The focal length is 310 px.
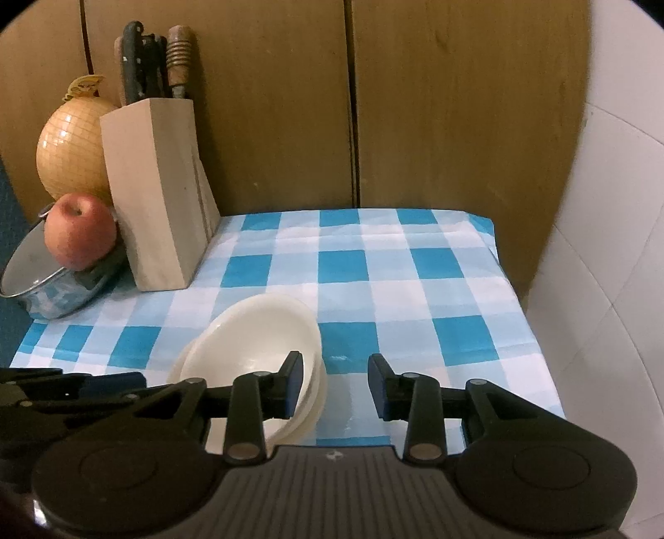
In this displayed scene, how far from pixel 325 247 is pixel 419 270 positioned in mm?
118

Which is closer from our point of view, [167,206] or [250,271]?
[167,206]

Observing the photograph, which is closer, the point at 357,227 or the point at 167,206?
the point at 167,206

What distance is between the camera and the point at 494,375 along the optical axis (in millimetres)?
242

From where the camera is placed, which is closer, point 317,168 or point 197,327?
point 197,327

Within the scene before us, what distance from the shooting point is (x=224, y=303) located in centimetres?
32.0

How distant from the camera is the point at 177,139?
296mm

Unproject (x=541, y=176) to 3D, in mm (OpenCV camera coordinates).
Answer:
(337, -182, 400)

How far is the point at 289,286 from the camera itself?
13.24 inches

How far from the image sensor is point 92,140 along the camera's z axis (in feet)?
0.793

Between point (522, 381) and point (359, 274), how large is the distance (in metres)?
0.206

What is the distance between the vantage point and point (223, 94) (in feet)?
1.095

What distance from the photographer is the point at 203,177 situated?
37.7 cm

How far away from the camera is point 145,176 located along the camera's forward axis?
0.264m

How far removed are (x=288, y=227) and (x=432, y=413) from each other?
0.379m

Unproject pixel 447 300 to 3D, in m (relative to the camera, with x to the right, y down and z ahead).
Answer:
(0.118, 0.013, 0.310)

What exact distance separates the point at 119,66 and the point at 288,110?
0.885ft

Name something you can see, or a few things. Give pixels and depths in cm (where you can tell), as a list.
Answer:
- apple (79, 236): 22.1 cm
- wooden knife block (156, 195): 27.6 cm
- white tiled wall (602, 290)
- netted yellow pomelo (71, 154)
- lidded steel pot (46, 286)
